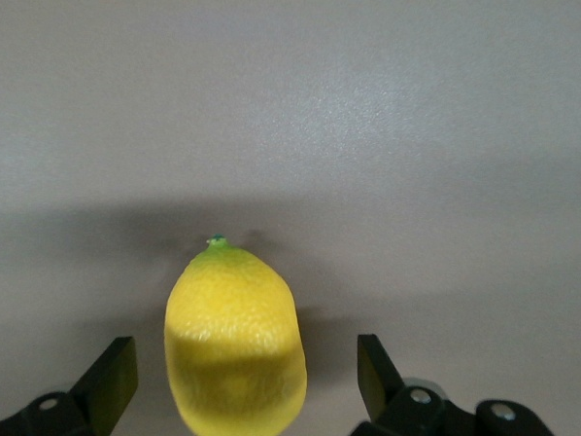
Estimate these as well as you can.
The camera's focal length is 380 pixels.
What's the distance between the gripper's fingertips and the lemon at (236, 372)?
~26 millimeters.

